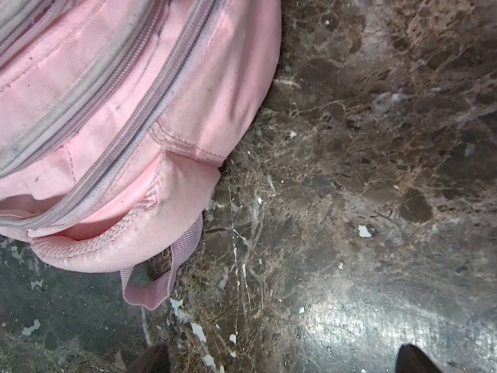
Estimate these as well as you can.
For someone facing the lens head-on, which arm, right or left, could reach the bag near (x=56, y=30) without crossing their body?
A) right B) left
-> A)
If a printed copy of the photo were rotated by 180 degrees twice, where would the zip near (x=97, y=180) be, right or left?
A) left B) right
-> A)
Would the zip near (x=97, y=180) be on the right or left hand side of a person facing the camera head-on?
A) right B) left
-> A)
